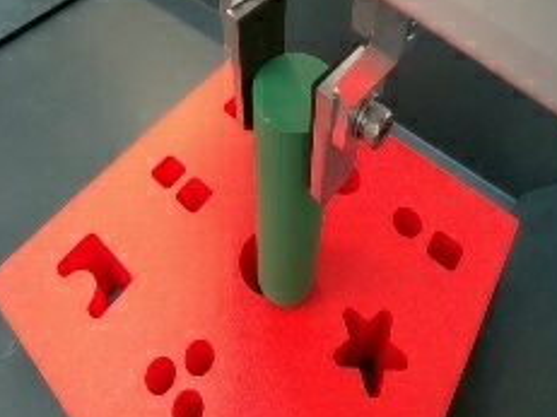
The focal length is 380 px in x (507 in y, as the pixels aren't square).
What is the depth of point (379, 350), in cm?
21.2
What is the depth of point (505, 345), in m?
0.217
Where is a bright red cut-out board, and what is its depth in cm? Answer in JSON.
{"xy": [196, 394], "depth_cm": 18.5}
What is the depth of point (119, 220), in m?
0.233
